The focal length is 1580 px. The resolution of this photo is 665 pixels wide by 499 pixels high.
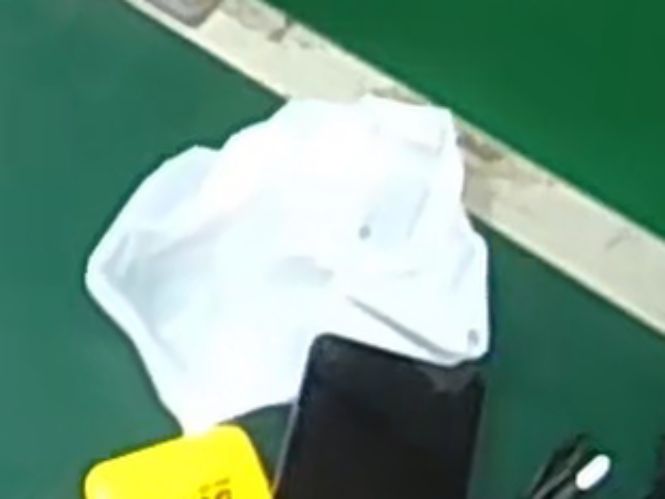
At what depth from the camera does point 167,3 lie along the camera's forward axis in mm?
752

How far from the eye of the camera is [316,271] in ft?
2.186

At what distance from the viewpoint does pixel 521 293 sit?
67.2cm

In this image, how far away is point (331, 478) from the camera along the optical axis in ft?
2.021

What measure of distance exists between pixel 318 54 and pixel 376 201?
0.099 metres

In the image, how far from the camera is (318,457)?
2.034ft

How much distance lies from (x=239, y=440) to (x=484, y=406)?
100mm

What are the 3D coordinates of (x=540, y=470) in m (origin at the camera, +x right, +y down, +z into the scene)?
(0.080, 0.086, 0.628)

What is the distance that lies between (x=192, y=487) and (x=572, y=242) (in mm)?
201

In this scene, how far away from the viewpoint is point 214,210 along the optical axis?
2.158ft

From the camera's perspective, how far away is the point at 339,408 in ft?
2.076

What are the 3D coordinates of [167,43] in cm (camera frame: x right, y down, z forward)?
(-7.6, -9.4, 73.2)

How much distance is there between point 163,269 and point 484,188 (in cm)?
15.5

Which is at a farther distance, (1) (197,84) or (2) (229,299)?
(1) (197,84)

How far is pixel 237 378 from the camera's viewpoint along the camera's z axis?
2.075 ft

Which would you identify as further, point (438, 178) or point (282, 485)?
point (438, 178)

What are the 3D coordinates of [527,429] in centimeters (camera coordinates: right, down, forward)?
(7.6, 7.1, 63.7)

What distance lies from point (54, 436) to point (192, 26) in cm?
22.4

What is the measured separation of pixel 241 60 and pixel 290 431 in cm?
20.2

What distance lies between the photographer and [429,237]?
68.3 centimetres
